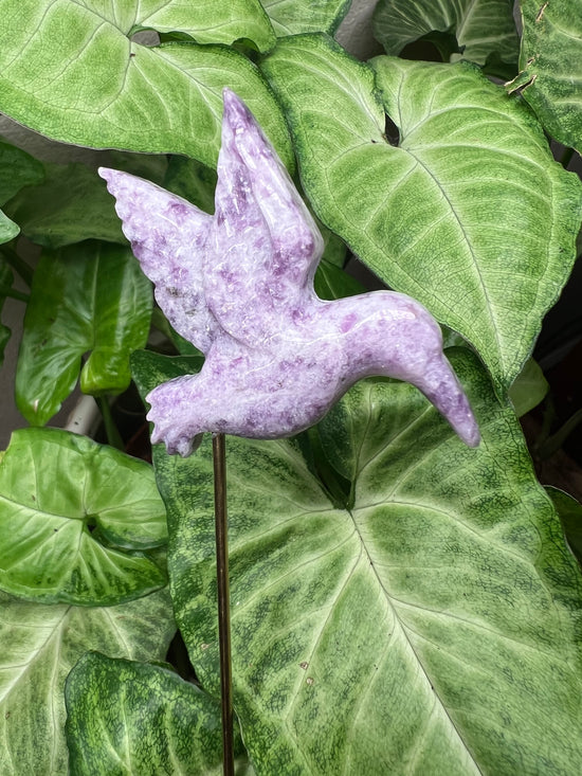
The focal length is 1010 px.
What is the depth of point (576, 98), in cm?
24.4
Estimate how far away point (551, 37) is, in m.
0.246
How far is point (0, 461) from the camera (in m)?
0.263
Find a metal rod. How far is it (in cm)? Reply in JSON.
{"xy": [222, 602], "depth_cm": 17.6}
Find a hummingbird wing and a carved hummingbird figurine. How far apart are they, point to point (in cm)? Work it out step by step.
Hummingbird wing: pixel (257, 235), depth ≈ 15.7 cm
Carved hummingbird figurine: pixel (268, 306), depth ≈ 15.9 cm
Gap in the image plane ≈ 1.1 cm
Depth gap = 15.9 - 15.7 = 0.2 cm
Straight-line distance = √(gap in the image plane² + depth gap²) = √(1.1² + 0.2²) = 1.1 cm
